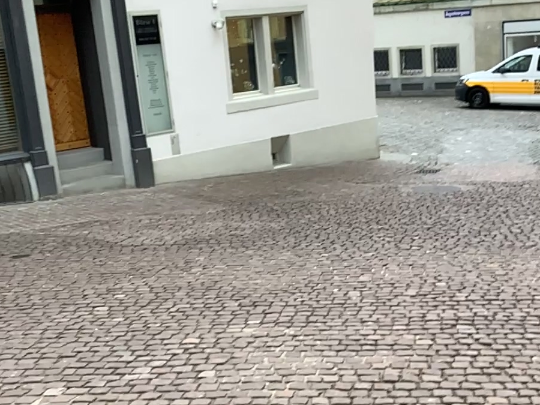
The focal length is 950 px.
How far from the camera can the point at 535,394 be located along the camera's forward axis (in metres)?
4.37

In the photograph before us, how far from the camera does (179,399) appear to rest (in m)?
4.61

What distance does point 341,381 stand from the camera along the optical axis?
4.77 metres

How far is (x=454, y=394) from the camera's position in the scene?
4.44 m
